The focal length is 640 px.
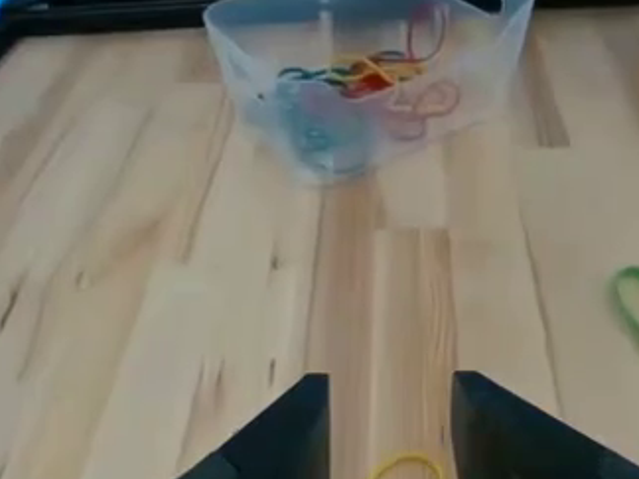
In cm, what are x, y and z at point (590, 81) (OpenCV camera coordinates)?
(20.7, -12.0, 49.0)

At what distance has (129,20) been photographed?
63.3cm

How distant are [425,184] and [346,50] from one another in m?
0.197

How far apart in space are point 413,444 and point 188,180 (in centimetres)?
25.0

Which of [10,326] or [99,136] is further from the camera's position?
[99,136]

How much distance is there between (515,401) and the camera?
0.296ft

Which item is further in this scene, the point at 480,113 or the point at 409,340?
the point at 480,113

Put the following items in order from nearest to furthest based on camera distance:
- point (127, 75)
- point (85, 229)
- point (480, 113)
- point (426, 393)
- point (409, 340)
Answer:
1. point (426, 393)
2. point (409, 340)
3. point (85, 229)
4. point (480, 113)
5. point (127, 75)

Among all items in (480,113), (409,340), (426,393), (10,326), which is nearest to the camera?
(426,393)

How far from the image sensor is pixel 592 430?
0.907 ft

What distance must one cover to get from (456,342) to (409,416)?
5.1 centimetres

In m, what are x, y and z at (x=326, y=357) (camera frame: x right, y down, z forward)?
(0.004, 0.060, 0.322)

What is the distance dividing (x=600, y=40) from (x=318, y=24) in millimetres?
244

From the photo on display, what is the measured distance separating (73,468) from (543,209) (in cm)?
29.6

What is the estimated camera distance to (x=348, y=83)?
19.72 inches

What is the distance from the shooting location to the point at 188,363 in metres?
0.328

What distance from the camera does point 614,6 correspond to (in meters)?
0.577

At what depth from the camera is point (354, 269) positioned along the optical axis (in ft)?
1.204

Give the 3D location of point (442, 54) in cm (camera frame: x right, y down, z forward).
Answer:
(10.2, -15.2, 53.7)

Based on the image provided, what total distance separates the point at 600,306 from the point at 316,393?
0.911 ft

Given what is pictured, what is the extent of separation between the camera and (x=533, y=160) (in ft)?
1.393

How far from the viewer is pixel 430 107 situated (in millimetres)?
429

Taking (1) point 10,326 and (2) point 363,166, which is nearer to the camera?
(1) point 10,326
